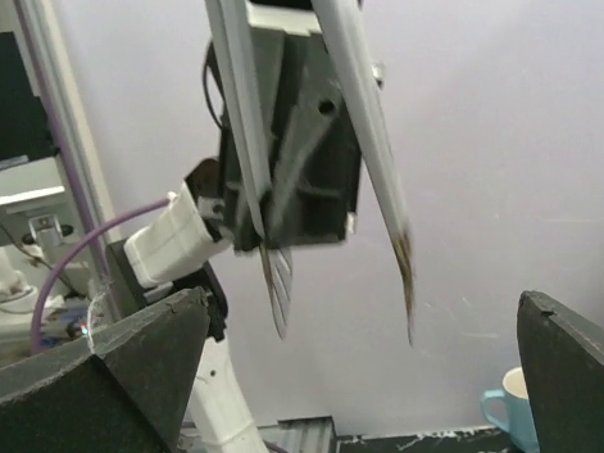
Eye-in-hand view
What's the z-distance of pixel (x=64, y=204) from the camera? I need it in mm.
About 1053 mm
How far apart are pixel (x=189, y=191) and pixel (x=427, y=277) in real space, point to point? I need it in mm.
About 505 mm
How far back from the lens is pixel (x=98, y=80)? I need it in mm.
About 841 mm
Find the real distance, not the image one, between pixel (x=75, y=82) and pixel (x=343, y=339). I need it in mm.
About 549 mm
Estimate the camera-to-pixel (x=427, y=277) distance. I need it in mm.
About 855 mm
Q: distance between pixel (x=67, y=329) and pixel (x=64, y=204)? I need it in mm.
About 474 mm
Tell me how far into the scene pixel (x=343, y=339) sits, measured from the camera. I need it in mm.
About 910 mm
